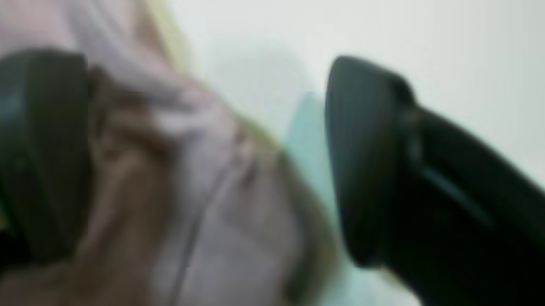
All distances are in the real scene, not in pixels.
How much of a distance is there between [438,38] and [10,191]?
10.5 cm

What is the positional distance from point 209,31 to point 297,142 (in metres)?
0.034

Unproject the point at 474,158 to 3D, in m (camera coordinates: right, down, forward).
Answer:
(0.028, 0.001, 0.076)

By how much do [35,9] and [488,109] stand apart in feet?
0.358

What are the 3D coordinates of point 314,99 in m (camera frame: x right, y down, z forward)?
(0.009, -0.013, 0.122)

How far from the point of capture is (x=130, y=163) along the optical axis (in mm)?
101

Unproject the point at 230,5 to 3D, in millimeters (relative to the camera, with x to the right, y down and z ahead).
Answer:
(-10, -36, 121)

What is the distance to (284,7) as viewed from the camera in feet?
0.407

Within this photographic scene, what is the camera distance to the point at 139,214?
0.100 m

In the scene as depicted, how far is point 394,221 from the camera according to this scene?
0.276ft

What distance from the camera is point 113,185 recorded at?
0.327ft

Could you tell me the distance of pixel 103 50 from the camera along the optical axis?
4.01 inches

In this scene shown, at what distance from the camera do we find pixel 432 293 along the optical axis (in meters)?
0.082

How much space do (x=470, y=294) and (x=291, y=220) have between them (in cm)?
3.8

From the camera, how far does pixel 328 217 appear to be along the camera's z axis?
4.56 inches

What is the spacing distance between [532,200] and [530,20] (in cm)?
8.5

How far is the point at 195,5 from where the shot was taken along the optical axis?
12.0 cm
